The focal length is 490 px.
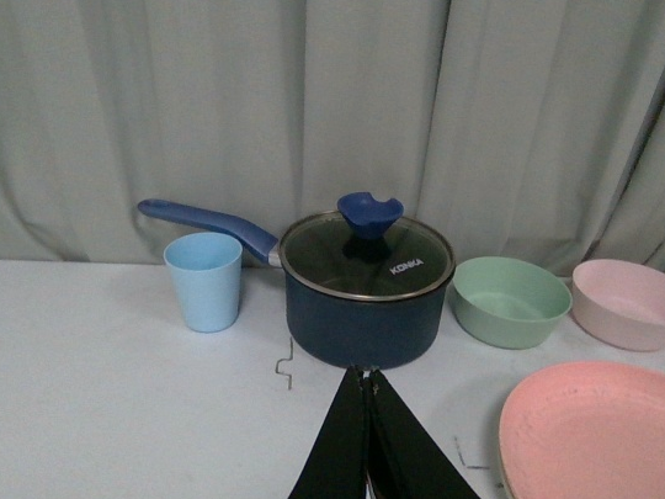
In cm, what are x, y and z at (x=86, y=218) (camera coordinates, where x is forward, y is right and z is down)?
(55.4, -28.4, -3.6)

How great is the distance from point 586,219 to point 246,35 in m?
0.417

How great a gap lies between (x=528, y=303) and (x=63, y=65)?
539mm

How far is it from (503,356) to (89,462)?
389 millimetres

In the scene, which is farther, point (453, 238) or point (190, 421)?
point (453, 238)

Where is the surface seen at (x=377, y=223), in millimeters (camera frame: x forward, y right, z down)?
(449, 40, -23)

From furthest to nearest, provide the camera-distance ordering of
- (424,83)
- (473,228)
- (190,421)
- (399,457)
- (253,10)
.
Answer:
1. (473,228)
2. (424,83)
3. (253,10)
4. (190,421)
5. (399,457)

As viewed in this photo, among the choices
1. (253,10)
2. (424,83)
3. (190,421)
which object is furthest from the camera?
(424,83)

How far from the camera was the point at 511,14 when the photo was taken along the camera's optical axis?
444 millimetres

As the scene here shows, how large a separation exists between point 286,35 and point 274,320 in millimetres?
285

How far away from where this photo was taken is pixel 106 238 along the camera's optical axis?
1.880ft

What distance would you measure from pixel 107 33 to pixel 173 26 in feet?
0.217

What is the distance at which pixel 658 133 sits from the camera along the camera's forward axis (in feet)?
1.697

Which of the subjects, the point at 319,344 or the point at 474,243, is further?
the point at 474,243

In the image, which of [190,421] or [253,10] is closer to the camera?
[190,421]

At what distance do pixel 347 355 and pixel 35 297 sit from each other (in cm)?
36.6

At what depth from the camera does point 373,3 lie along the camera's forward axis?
43.7 centimetres

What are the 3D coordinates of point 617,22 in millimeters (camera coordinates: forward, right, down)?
(464, 259, -206)

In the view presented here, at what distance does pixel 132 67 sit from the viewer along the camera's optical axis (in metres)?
0.469

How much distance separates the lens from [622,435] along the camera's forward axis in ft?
1.326

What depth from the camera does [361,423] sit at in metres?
0.080

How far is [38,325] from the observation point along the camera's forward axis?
0.501 metres

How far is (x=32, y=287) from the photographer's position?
557 millimetres
